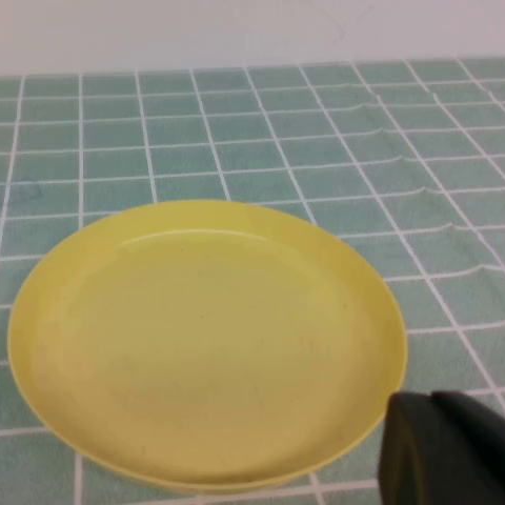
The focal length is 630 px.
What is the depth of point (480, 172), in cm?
43.7
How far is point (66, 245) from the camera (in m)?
0.35
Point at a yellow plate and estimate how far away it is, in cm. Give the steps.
Position in the image: (207, 343)
Edges: (7, 346), (406, 346)
Span in pixels = 406 − 7 = 399 px
Actual span ≈ 18.6 cm
Depth = focal length × actual span ÷ span in pixels = 630 × 18.6 ÷ 399 = 29.4 cm
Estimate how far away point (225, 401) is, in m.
0.29
